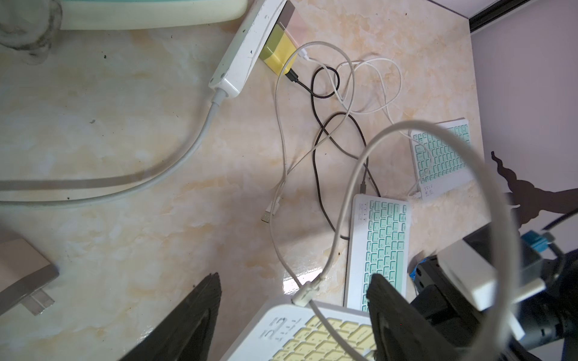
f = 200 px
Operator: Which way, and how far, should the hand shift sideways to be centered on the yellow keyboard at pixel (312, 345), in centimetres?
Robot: right 1.6
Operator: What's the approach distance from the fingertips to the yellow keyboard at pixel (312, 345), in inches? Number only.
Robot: 0.8
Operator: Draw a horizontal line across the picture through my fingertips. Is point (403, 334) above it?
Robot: no
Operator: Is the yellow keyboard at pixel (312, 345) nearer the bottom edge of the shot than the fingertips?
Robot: yes
